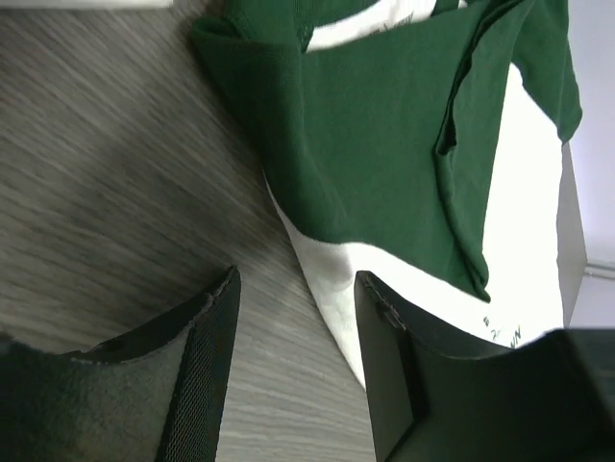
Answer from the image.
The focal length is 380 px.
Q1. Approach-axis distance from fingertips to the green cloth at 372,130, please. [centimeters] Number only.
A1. 8.2

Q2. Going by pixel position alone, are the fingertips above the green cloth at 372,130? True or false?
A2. False.

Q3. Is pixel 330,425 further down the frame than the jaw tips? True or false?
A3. True.

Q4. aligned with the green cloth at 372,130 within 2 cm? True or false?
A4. False.

